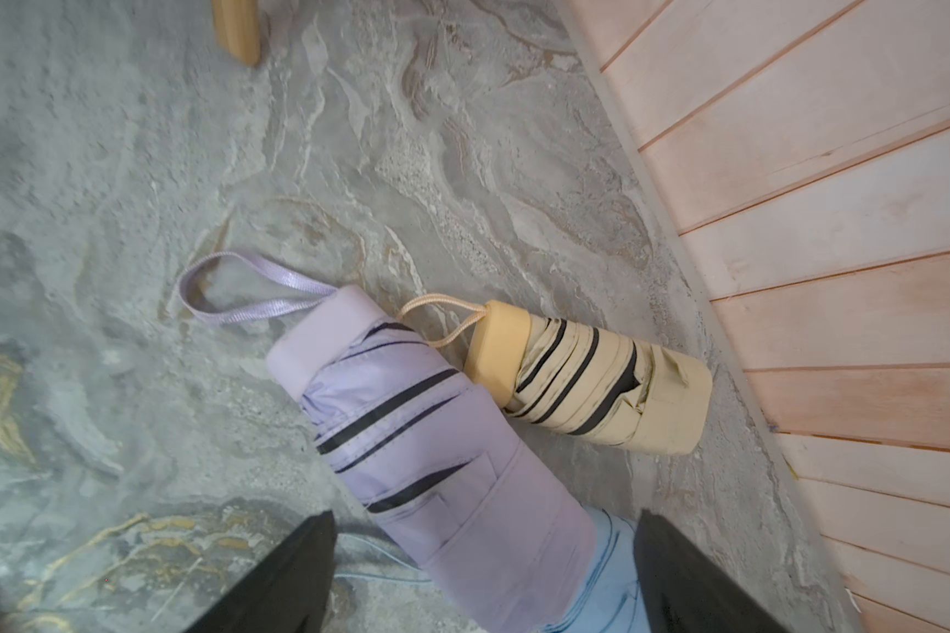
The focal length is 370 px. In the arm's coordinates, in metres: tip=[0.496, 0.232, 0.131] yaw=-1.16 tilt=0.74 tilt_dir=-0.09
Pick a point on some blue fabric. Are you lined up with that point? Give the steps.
Blue fabric: at (606, 619)
Where the gripper would land if lowered vertically: (431, 482)
Offset right in the picture ~ 0.101 m
Offset up in the picture ~ -0.076 m
Picture right, in the arm's axes = (cos(yaw), sin(yaw)) = (cos(-1.16), sin(-1.16)) = (0.399, -0.917)
Picture up, in the arm's axes = (-sin(yaw), cos(yaw)) = (0.917, 0.399)
Move = offset right * picture right + offset up * picture up = 0.101 * (0.399, -0.917) + (-0.076) * (0.917, 0.399) = (-0.029, -0.123) m
New position = tip + move = (0.496, 0.232) + (-0.029, -0.123) = (0.467, 0.109) m
Distance to move = sqrt((-0.029)**2 + (-0.123)**2) = 0.126 m
Lined up (within 0.02 m)? 0.126 >= 0.02, so no
